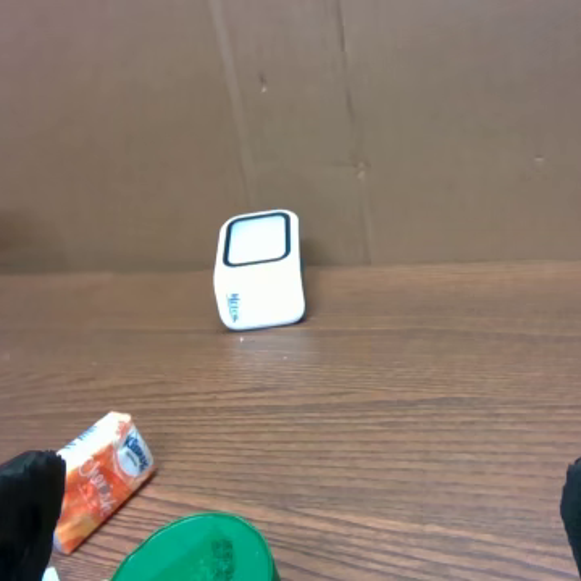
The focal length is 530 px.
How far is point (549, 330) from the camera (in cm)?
46.0
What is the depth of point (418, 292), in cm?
56.4
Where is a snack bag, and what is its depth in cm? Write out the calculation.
Pixel: (110, 462)
Edge pixels: (61, 450), (117, 508)
Size in the image = sqrt((117 - 61)^2 + (508 - 450)^2) = 81 px
Physical size ≈ 5.3 cm
Distance from the camera = focal length * physical size / size in the image = 530 * 5.3 / 81 = 34.7 cm
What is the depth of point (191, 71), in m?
0.614
